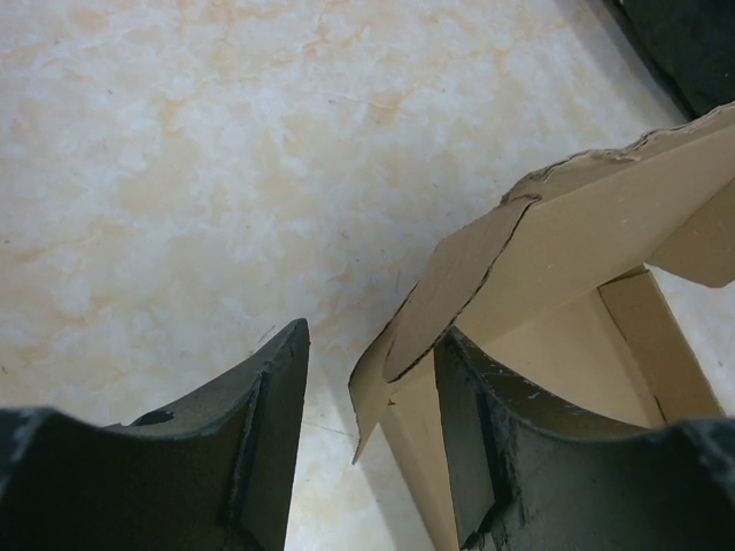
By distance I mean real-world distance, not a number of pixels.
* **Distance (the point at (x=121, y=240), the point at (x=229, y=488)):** 326 millimeters
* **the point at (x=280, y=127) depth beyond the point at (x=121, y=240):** 60 millimeters
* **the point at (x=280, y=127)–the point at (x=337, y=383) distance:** 230 millimeters
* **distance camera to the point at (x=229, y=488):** 71 millimeters
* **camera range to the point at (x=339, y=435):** 350 millimeters
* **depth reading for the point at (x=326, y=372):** 360 millimeters
